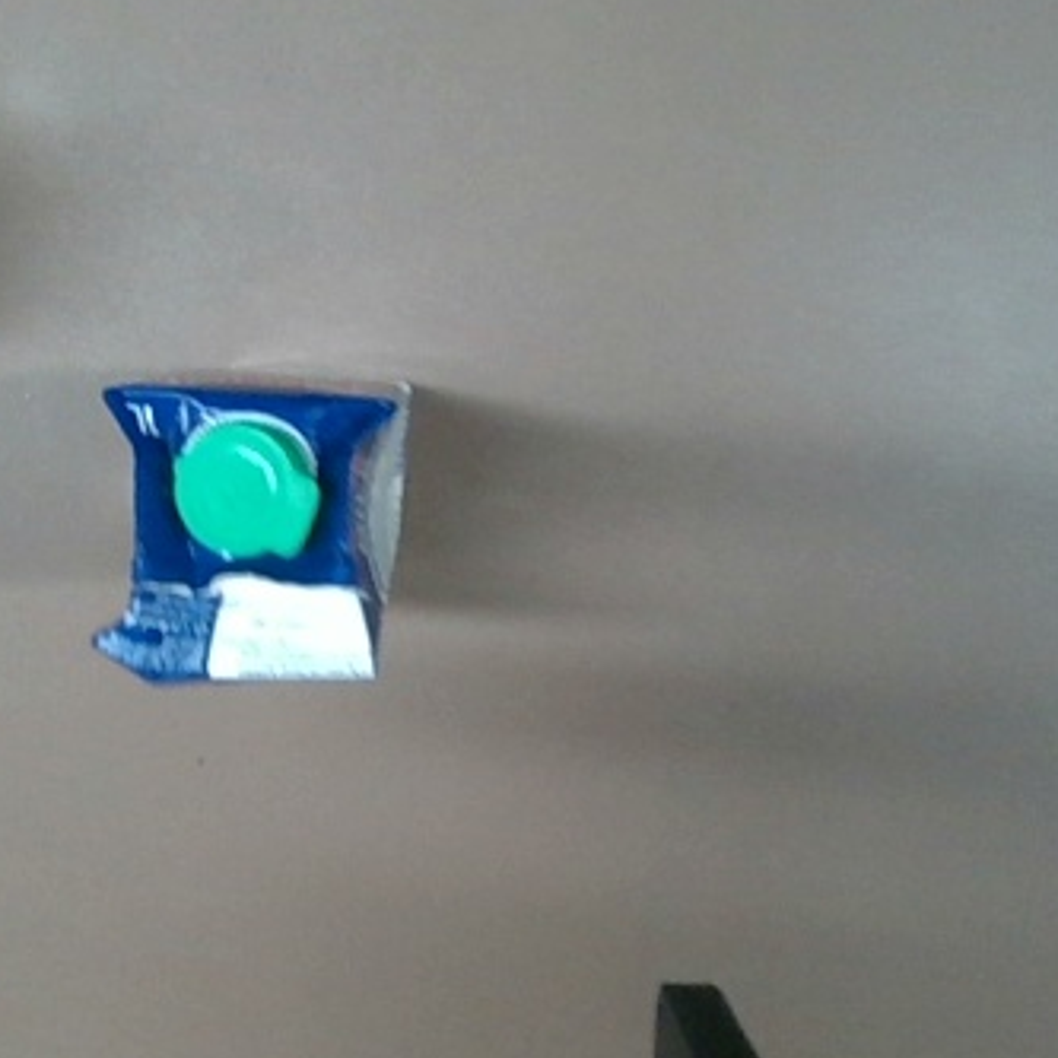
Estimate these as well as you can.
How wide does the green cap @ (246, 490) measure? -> 3.4 cm
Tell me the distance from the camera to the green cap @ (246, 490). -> 28.5 cm
